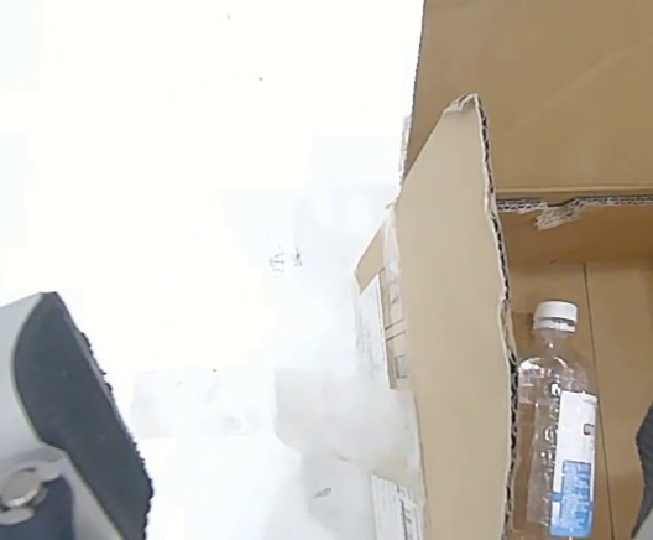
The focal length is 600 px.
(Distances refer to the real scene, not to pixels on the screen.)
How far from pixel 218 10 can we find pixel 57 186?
6.98 inches

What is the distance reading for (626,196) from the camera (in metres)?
0.306

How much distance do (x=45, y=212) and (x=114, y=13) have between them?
0.516 feet

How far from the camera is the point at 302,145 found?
452 millimetres

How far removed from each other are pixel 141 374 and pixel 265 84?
9.04 inches

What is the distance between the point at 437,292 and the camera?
216 millimetres

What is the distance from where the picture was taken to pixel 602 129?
0.901 feet

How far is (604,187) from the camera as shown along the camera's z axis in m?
0.297

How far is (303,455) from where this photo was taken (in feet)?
1.340

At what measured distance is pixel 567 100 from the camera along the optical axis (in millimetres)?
263

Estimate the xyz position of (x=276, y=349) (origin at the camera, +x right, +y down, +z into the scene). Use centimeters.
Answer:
(-3.5, 5.7, 42.0)

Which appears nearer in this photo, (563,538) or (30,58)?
(563,538)

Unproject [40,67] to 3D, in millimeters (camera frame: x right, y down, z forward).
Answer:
(-203, -143, 443)

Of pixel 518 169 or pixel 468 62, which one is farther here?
pixel 518 169

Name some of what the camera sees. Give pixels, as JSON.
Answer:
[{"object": "water bottle", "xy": [557, 450]}]

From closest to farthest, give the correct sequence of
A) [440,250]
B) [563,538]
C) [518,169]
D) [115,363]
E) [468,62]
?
[440,250] < [468,62] < [518,169] < [563,538] < [115,363]

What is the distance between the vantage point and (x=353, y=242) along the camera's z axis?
44.1 cm

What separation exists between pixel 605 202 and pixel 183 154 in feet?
0.948
